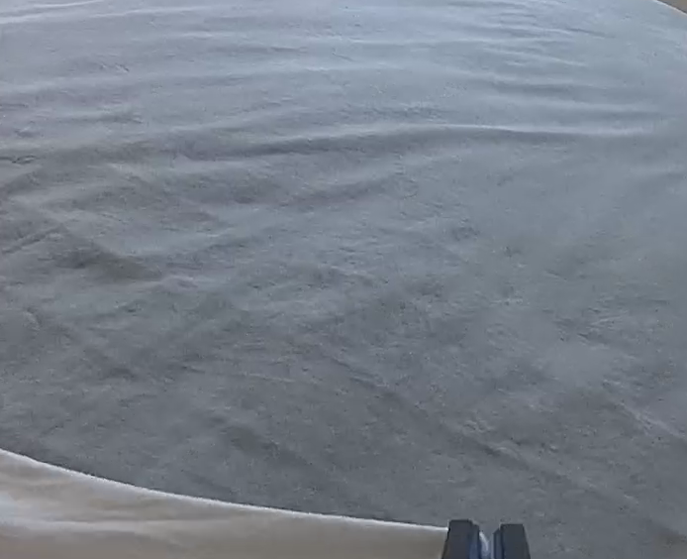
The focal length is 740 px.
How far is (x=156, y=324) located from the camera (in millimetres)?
352

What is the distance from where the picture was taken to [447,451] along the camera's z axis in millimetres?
325

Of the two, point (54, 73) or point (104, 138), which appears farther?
point (54, 73)

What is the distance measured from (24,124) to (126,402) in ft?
0.832

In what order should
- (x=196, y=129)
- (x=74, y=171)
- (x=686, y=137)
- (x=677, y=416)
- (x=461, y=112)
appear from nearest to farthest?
(x=677, y=416)
(x=74, y=171)
(x=196, y=129)
(x=461, y=112)
(x=686, y=137)

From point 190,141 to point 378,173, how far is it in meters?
0.129

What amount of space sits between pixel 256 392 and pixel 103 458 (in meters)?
0.077

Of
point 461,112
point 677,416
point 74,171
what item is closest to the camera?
point 677,416

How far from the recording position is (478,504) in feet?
0.999

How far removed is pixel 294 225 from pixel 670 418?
24.2 cm

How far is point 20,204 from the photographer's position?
40.2 centimetres

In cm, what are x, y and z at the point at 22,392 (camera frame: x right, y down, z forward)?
(-14.5, 4.6, 30.4)

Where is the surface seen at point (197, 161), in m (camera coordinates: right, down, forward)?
(-0.096, -0.077, 0.469)

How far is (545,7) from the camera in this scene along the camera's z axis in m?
0.921

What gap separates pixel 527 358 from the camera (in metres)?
0.384

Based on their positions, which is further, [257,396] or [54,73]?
[54,73]

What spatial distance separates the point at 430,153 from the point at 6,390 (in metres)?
0.342

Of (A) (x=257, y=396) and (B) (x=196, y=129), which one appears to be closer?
(A) (x=257, y=396)

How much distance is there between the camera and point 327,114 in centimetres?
54.6

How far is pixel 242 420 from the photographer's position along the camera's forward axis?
1.037 ft

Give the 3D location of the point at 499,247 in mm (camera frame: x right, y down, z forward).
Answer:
(98, -21, 460)

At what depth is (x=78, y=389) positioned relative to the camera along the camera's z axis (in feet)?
1.025

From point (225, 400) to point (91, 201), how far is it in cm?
16.7
